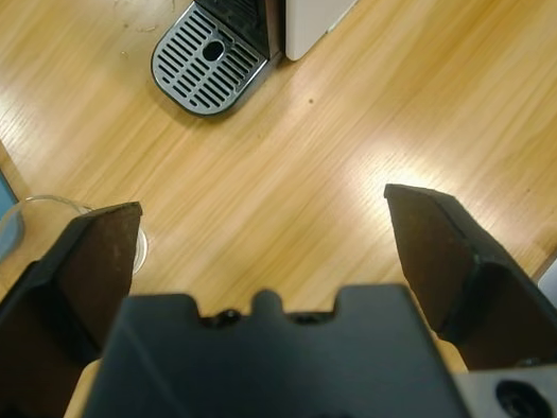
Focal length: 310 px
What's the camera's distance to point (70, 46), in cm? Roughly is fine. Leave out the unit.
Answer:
30
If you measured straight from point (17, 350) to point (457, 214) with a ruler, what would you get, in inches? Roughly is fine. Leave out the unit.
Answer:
4
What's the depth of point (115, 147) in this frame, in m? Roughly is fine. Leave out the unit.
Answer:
0.29
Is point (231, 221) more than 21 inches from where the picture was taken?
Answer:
No
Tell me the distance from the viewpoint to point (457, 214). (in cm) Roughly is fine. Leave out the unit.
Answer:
9
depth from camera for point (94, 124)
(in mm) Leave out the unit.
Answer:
289
